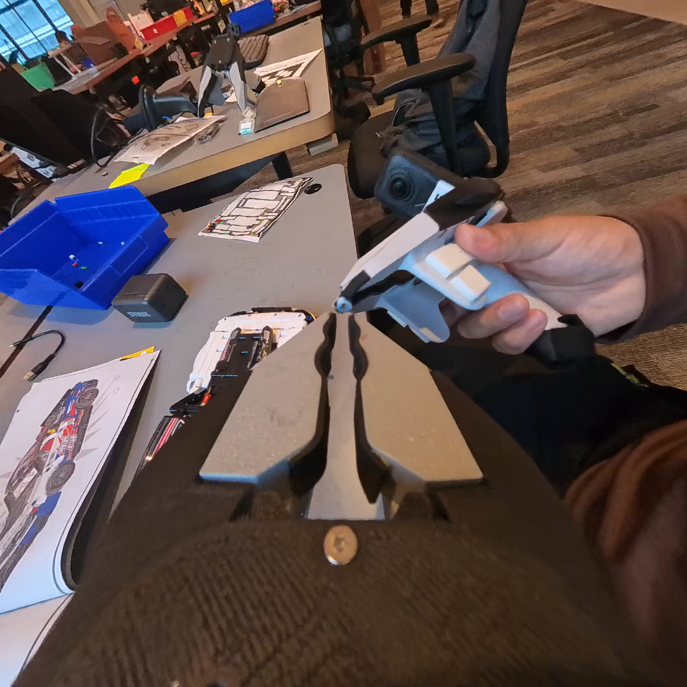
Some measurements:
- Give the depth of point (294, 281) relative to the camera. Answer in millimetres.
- 398 millimetres.
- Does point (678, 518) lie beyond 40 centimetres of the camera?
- Nope.
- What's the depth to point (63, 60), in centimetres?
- 260 centimetres.
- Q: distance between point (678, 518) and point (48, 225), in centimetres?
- 99 centimetres.
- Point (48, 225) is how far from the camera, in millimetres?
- 602 millimetres.
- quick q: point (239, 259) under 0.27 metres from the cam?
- Nope.
